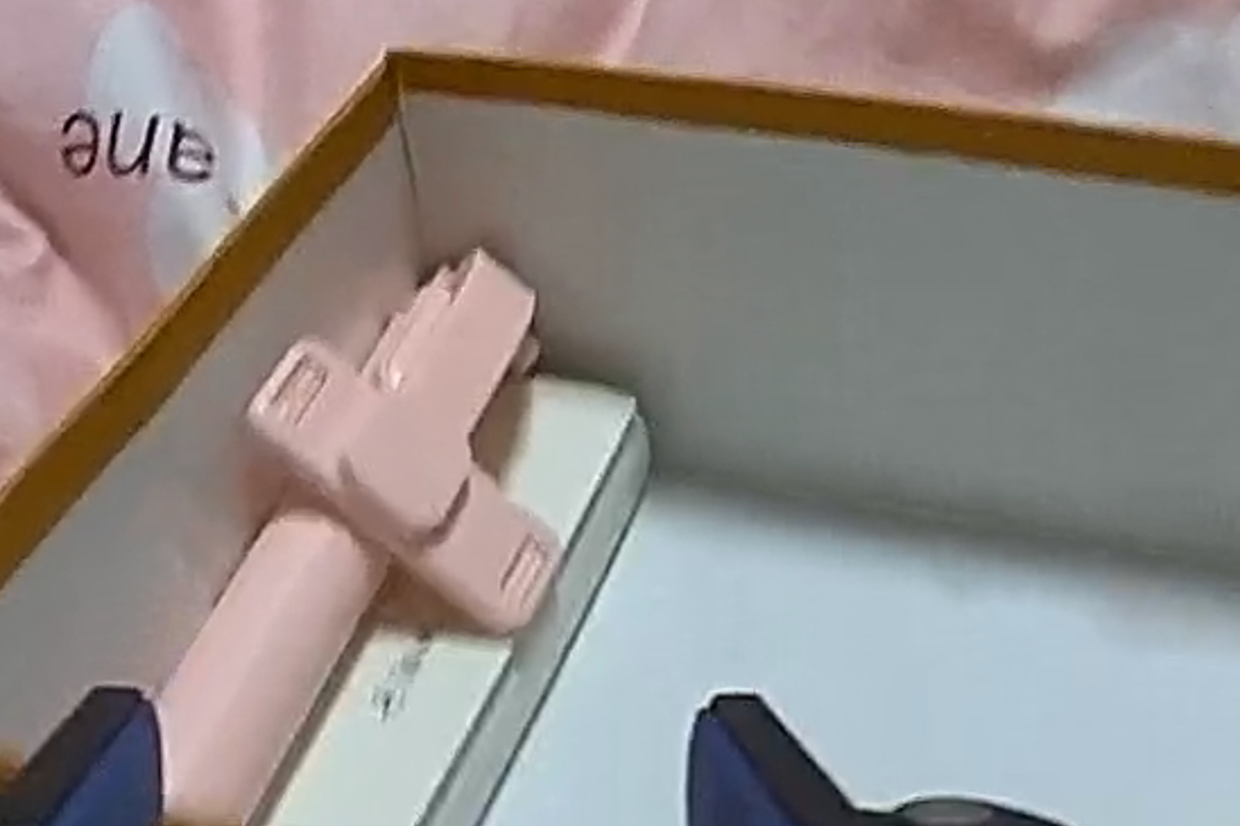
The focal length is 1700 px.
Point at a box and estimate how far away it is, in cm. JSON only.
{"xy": [1157, 494], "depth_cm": 37.7}
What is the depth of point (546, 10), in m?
0.494
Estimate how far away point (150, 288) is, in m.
0.444
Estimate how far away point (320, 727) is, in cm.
34.4
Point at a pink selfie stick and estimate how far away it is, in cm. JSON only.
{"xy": [376, 442], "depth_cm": 35.3}
